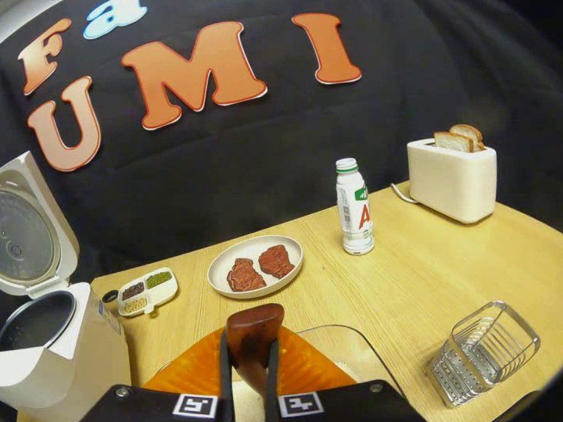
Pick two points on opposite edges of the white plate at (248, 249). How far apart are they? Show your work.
True size ≈ 20.3 cm
Opposite edges: (209, 281), (303, 253)
Size in pixels = √((303 - 209)² + (281 - 253)²) = 98 px
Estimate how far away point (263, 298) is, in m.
0.43
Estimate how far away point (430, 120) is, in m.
0.65
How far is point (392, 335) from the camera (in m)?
0.25
